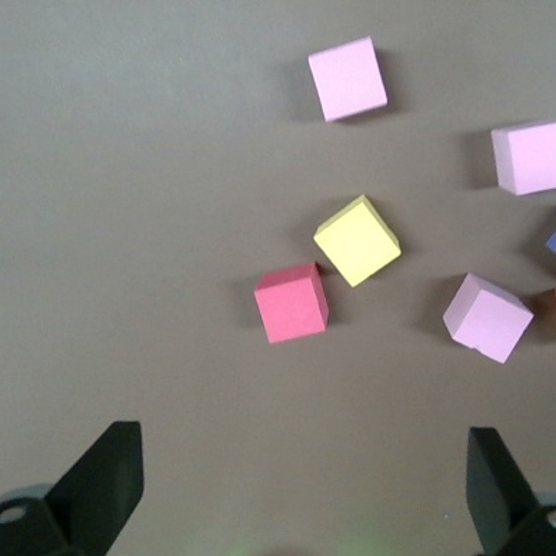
If this image had been mistakenly mirrored left-to-right, on which side of the purple block @ (x=486, y=319) would the yellow cube @ (x=356, y=239) appear, right or left?
Answer:
right
Suppose a tracker confused the two and placed the purple block @ (x=486, y=319) at the yellow cube @ (x=356, y=239)'s location. In the image, is its error toward the left or right?
Answer:
left
